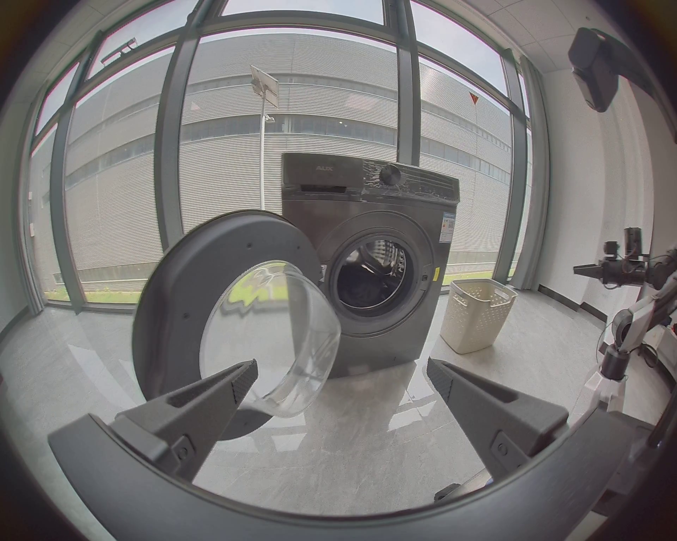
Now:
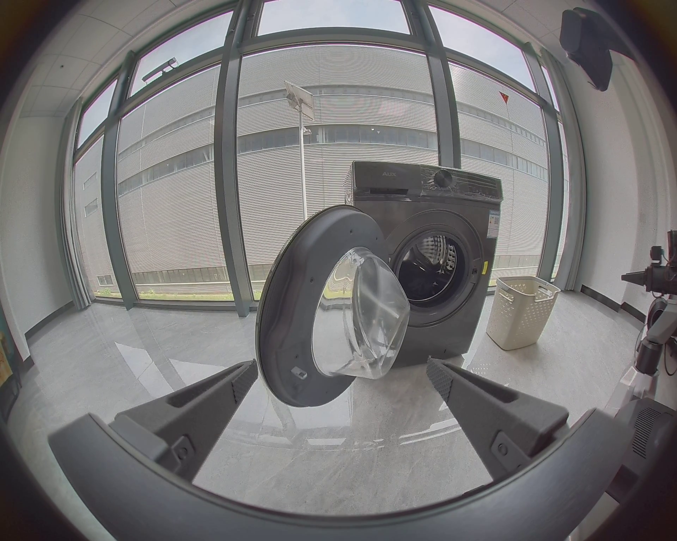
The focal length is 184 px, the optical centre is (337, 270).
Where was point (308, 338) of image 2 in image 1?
[199, 378]
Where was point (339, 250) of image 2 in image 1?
[232, 271]
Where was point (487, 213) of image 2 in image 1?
[440, 216]
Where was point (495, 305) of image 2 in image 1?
[449, 309]
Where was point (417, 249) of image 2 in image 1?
[365, 251]
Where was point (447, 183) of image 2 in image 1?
[394, 180]
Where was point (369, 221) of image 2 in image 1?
[283, 228]
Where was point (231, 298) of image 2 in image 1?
hidden
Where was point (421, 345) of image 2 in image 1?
[368, 354]
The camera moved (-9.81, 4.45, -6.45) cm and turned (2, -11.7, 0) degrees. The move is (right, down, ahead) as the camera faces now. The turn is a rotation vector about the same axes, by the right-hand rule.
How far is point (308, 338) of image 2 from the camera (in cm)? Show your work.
Match in image 1: (199, 378)
Lens distortion: too large to triangulate
Depth by eye: about 28.0 cm
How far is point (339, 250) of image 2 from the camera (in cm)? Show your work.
Match in image 1: (232, 271)
Lens distortion: too large to triangulate
Depth by eye: about 31.6 cm
